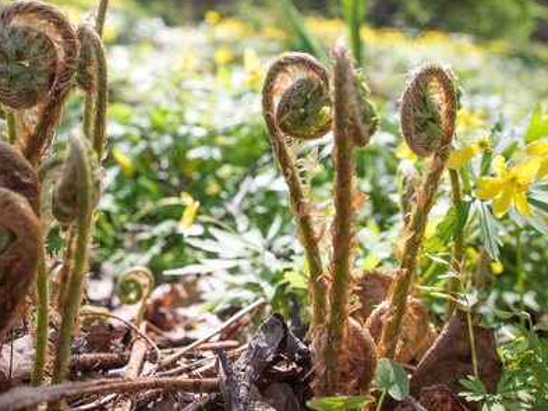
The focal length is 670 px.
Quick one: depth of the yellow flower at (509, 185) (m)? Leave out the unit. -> 0.165
